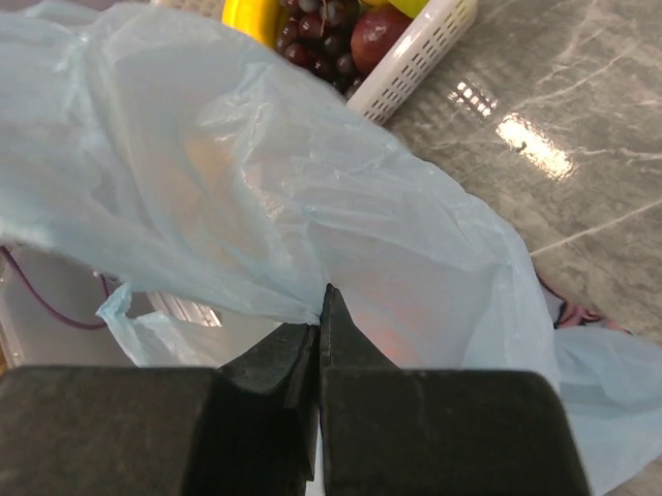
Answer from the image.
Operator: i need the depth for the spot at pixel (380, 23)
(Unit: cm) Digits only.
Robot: 30
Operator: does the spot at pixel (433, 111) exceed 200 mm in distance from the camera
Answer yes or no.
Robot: yes
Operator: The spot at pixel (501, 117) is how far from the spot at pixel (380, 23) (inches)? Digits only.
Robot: 5
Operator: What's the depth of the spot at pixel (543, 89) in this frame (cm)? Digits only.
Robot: 30
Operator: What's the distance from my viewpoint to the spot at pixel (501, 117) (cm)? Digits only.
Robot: 31
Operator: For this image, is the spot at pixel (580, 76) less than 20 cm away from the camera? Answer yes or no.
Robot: no
